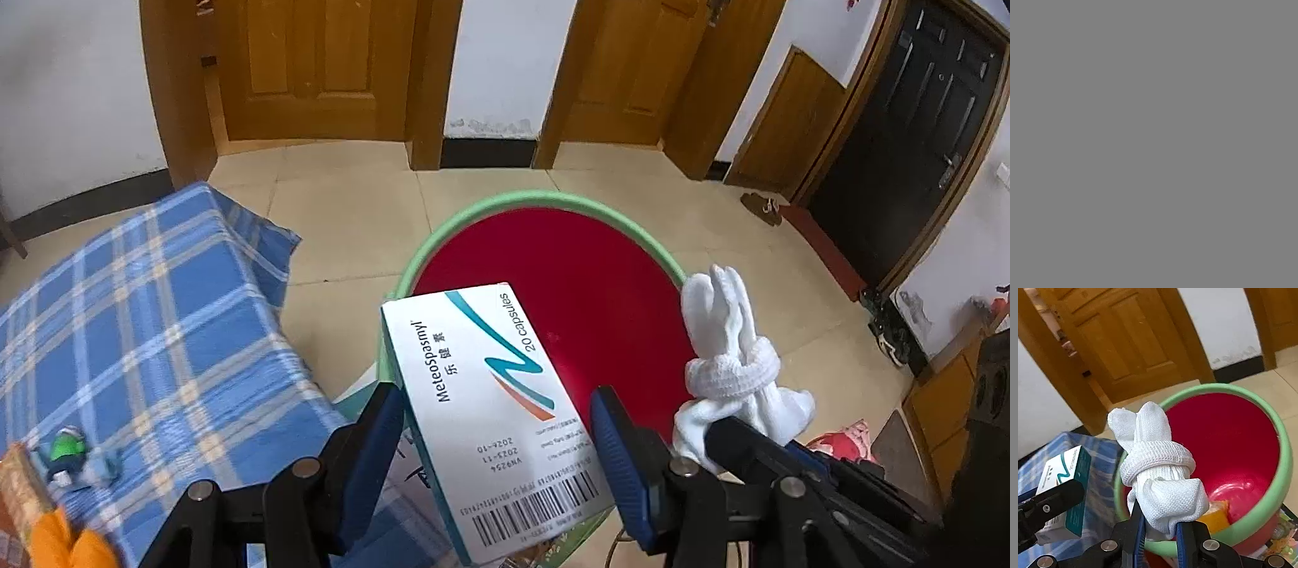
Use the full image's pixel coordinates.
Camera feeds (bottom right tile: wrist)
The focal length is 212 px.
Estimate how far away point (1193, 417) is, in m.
0.35
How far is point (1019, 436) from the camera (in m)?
1.55
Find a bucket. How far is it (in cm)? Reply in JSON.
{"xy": [1283, 456], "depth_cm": 19.0}
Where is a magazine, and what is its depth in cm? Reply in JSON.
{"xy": [1293, 541], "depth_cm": 33.9}
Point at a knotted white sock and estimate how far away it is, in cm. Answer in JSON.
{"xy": [1160, 469], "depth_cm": 10.8}
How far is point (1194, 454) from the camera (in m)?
0.41
